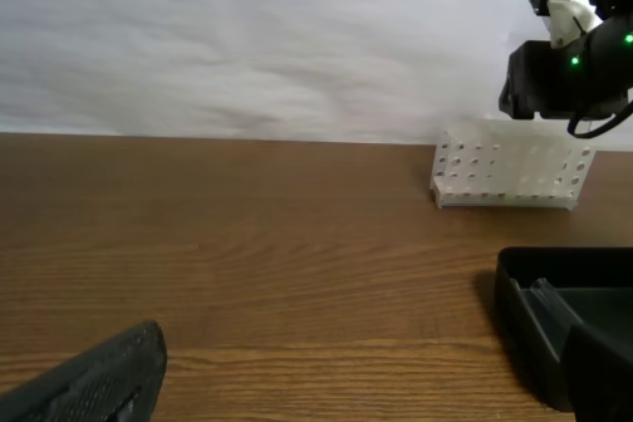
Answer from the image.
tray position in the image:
<621, 309>
